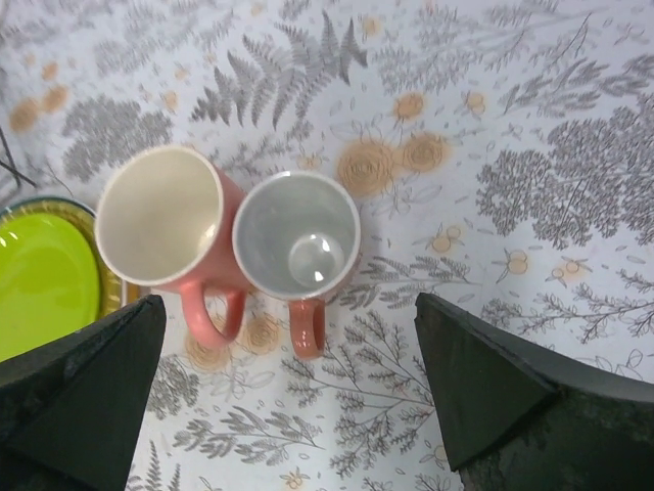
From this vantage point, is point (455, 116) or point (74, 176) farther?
point (74, 176)

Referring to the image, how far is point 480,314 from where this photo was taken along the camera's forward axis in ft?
0.93

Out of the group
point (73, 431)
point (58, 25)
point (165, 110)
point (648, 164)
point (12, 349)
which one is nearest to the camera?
point (73, 431)

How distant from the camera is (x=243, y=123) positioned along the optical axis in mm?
362

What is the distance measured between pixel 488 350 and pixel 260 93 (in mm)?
320

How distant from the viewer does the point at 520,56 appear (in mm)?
320

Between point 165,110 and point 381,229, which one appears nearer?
point 381,229

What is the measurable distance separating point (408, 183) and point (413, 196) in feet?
0.04

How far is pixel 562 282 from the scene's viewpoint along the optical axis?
277 mm

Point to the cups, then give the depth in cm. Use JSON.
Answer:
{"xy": [297, 268], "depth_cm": 31.8}

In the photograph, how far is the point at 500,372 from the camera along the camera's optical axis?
92 mm

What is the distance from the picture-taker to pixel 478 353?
0.10 metres

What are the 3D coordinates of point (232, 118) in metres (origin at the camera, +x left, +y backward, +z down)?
(0.080, -0.366, -0.107)

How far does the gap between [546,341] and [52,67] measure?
510 millimetres

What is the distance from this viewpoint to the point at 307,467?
0.28 meters

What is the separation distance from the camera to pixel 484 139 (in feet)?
1.02

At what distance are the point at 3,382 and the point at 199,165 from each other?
0.19 meters

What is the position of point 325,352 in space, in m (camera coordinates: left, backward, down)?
(0.002, -0.299, 0.072)
